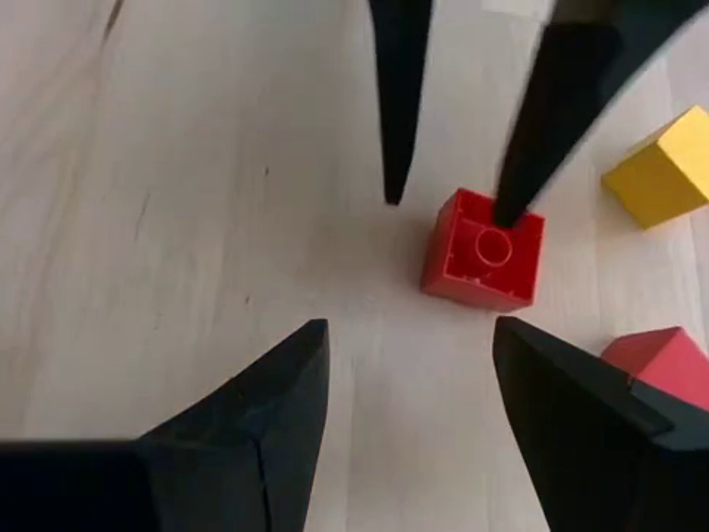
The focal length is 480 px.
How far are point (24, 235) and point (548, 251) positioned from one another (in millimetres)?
180

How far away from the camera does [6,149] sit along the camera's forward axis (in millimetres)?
154

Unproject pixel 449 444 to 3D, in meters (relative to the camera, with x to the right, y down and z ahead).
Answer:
(0.031, 0.058, 0.157)

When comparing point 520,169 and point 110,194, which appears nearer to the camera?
point 520,169

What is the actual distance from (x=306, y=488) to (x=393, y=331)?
0.083m

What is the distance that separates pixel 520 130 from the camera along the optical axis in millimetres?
124

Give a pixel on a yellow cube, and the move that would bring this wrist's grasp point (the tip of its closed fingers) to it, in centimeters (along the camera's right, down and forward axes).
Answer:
(674, 166), offset (10.3, -5.5, 6.1)

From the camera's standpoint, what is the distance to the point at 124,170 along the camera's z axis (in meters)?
0.160

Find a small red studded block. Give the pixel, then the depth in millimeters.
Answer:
[485, 250], 157 millimeters

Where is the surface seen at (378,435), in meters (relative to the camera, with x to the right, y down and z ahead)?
(0.008, 0.054, 0.154)

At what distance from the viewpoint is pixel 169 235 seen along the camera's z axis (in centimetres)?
15.7

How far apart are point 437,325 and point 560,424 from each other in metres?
0.092

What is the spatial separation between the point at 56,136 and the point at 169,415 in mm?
98

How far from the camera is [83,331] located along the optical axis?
144mm

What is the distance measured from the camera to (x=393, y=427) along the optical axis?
155mm

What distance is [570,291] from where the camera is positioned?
0.596ft

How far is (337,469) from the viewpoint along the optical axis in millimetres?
148

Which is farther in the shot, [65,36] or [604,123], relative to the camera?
[604,123]

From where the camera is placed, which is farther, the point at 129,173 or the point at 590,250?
the point at 590,250
